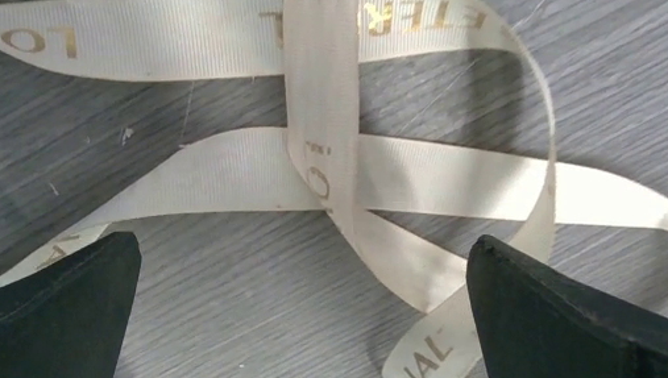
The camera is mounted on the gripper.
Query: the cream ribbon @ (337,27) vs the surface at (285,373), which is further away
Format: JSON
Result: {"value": "surface at (285,373)"}
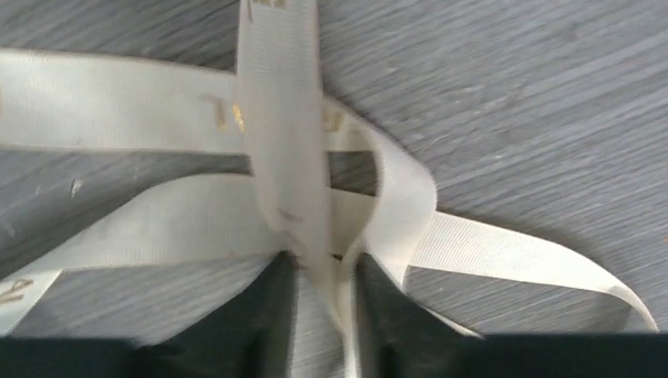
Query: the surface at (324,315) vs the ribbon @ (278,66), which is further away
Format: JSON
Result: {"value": "surface at (324,315)"}
